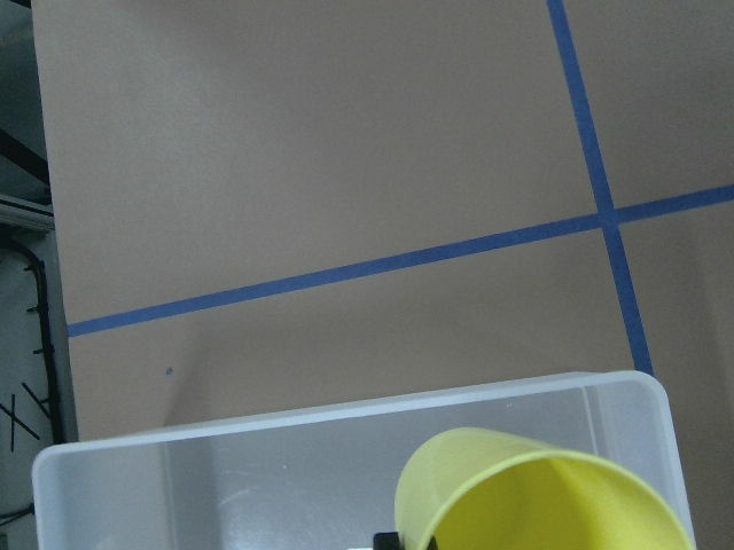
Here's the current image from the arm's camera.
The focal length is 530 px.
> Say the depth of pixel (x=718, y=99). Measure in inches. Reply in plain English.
The camera sees pixel (x=718, y=99) at a depth of 12.5 in.
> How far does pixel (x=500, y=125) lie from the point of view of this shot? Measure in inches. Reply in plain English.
Along the camera's viewing axis, pixel (x=500, y=125) is 13.2 in out.
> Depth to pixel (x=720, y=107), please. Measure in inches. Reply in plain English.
Along the camera's viewing axis, pixel (x=720, y=107) is 12.5 in out.
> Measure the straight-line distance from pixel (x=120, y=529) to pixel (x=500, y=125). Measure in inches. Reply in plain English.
The distance of pixel (x=120, y=529) from pixel (x=500, y=125) is about 14.2 in.
